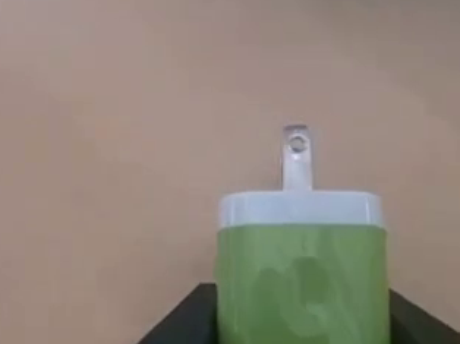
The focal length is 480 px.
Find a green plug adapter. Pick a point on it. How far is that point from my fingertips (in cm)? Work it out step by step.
Where the fingertips would meet: pixel (304, 319), depth ~ 10.9 cm
Green plug adapter: pixel (302, 297), depth ~ 8.4 cm
Ahead = object depth - fingertip depth = 8.4 - 10.9 = -2.5 cm
Right of the fingertips ~ -0.3 cm
Down from the fingertips ~ -0.8 cm
Distance = sqrt(ahead**2 + right**2 + down**2) = sqrt((-2.5)**2 + (-0.3)**2 + (-0.8)**2) = 2.6 cm
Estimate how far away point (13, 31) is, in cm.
13.0
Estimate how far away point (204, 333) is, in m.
0.081
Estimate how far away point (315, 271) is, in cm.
8.4
